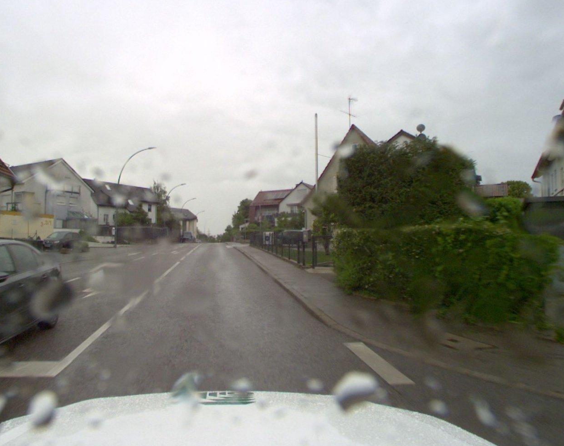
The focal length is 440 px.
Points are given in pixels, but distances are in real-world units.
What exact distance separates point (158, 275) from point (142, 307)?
20.1ft

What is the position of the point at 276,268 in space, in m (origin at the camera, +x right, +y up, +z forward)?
(-0.30, -1.53, 15.36)

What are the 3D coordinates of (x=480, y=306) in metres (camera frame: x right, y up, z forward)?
(2.74, -1.19, 6.86)

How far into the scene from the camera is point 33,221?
36.3 m

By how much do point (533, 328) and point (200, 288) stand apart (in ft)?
22.7

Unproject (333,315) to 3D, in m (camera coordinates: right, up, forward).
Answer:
(0.76, -1.45, 7.28)

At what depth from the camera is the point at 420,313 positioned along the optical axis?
7521 mm

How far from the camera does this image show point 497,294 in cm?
680

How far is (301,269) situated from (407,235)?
7.12 meters

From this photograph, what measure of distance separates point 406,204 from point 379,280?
3.77 meters

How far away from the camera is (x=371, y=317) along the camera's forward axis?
7.15 meters

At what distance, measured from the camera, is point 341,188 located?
1273cm

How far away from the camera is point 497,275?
22.1 ft

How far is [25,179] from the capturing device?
47.5 meters

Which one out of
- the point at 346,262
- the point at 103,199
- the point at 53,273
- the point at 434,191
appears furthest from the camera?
the point at 103,199

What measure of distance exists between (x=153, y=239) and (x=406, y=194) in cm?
5432

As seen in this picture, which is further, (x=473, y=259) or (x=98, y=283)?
(x=98, y=283)

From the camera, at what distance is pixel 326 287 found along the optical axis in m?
10.1

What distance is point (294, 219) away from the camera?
6812 cm

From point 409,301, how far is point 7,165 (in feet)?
70.0

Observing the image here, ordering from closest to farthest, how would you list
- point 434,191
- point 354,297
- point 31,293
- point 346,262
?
point 31,293, point 354,297, point 346,262, point 434,191

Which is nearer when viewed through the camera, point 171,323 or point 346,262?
point 171,323

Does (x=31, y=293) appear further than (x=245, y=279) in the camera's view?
No
